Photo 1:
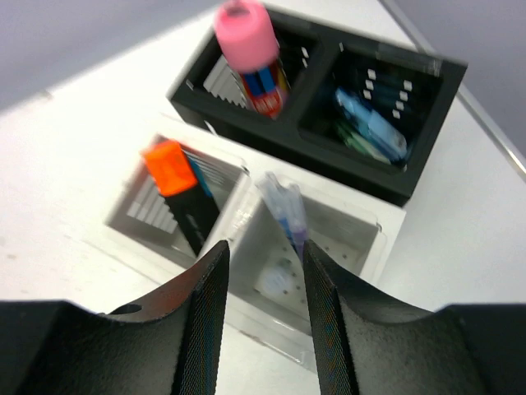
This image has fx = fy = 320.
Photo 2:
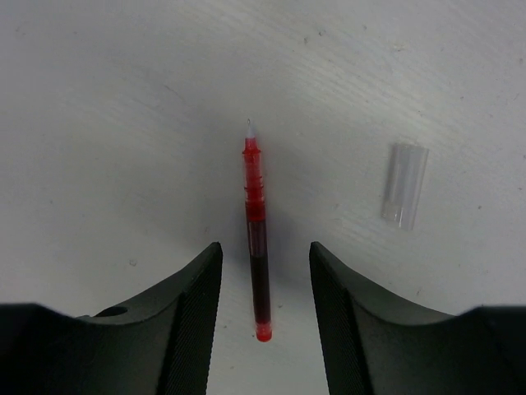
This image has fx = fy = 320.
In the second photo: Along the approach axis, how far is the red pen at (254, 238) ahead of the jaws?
Around 0.9 cm
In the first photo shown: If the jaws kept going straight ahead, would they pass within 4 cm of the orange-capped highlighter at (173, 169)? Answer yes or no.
No
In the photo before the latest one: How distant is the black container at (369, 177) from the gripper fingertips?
Around 9.0 cm
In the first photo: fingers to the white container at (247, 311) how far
Around 6.2 cm
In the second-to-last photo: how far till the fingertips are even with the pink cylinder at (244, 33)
Around 15.7 cm
